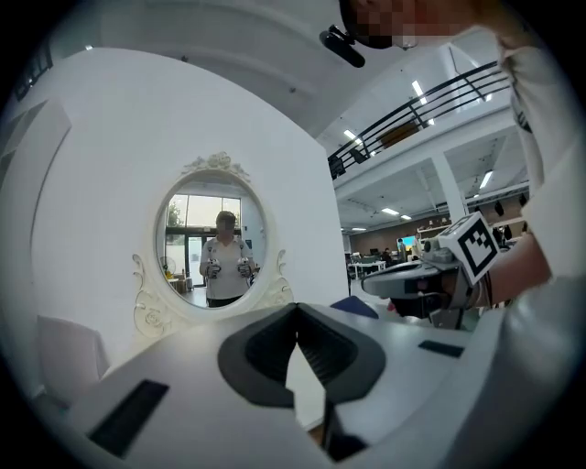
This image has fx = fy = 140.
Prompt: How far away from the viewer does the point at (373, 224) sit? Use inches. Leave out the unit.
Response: 216.4

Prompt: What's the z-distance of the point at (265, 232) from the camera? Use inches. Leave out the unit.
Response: 24.1

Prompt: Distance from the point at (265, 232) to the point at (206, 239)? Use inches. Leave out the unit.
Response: 9.9

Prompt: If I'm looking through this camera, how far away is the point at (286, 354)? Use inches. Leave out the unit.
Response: 3.3

